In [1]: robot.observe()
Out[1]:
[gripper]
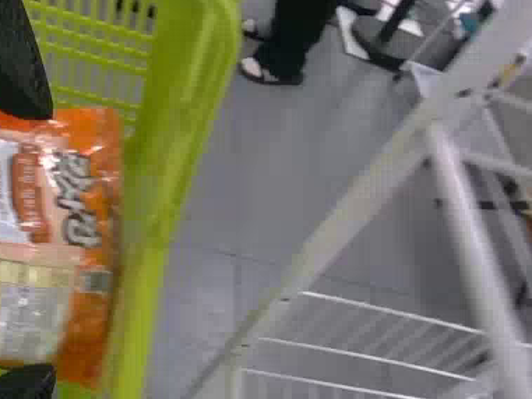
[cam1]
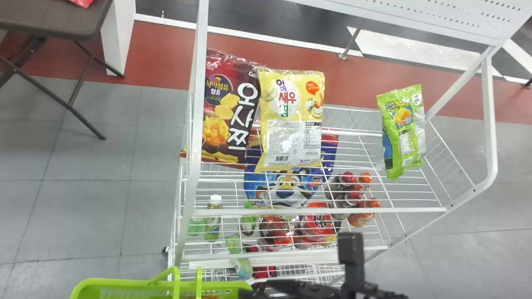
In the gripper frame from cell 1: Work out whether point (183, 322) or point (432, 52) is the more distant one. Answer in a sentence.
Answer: Point (432, 52) is farther.
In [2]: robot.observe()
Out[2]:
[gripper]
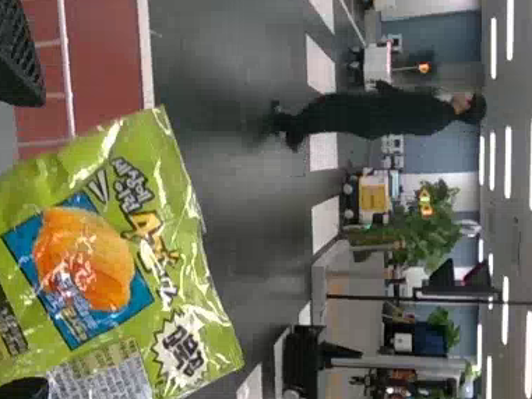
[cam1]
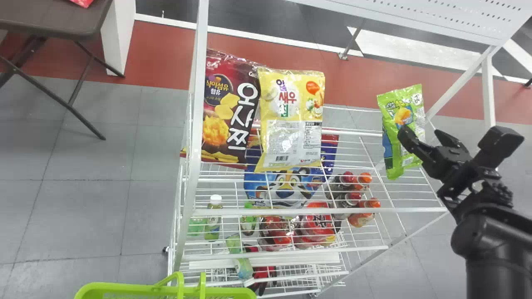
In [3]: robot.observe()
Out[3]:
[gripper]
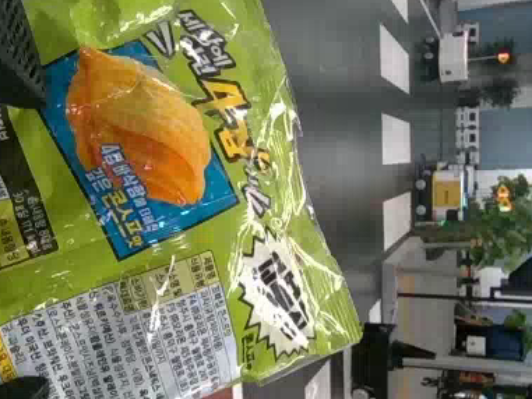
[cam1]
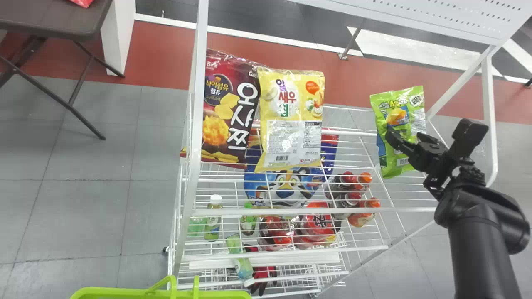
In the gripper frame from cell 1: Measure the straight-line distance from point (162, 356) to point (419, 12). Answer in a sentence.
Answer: I get 2.56 meters.
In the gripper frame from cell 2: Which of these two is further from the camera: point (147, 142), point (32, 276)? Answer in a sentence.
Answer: It's point (147, 142).
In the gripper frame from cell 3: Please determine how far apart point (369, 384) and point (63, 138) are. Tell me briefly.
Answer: ~4.28 meters
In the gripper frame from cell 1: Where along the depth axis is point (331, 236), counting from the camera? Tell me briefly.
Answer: Close to 0.34 meters.
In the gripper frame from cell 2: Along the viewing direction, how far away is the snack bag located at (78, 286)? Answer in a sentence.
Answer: That's 0.25 meters.
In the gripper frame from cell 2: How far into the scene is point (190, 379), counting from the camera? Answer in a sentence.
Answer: It's about 0.30 meters away.
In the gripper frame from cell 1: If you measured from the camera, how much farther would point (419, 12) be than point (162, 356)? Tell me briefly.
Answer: Roughly 1.88 meters farther from the camera.
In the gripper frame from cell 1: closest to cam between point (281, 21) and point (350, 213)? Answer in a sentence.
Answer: Pretty sure it's point (350, 213).
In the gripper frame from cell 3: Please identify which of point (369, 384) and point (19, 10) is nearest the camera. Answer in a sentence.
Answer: Pretty sure it's point (19, 10).
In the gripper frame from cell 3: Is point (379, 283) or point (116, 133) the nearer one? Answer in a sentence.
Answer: That's point (116, 133).
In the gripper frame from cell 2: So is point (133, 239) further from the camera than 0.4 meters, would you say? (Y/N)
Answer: N
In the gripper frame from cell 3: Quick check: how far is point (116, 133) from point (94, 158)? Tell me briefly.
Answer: Around 0.01 meters.
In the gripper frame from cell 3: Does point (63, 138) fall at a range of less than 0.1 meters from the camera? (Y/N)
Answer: N
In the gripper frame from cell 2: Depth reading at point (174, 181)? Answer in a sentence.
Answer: I'd estimate 0.29 meters.
